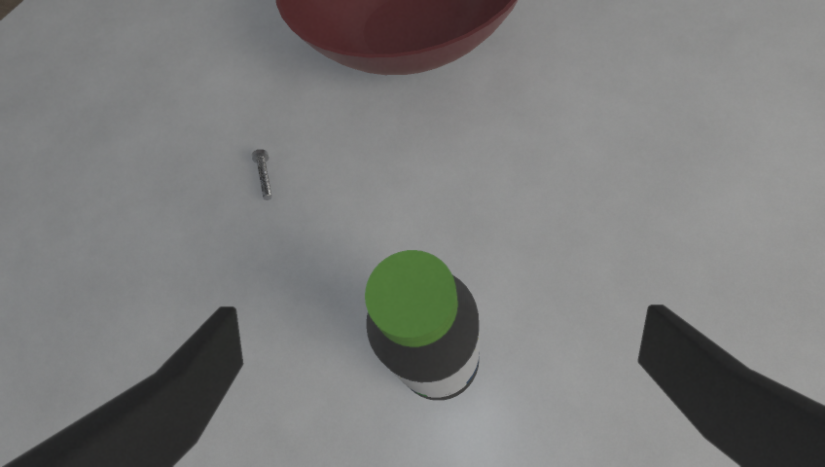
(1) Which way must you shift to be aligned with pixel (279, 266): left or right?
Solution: left
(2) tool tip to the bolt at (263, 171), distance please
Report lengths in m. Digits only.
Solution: 0.232
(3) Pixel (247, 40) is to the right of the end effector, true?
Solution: No.
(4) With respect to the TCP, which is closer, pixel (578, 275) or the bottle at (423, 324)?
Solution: bottle at (423, 324)
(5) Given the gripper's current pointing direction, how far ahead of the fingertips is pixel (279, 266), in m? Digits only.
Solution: 0.163
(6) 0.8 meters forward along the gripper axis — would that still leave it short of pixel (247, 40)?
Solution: No.
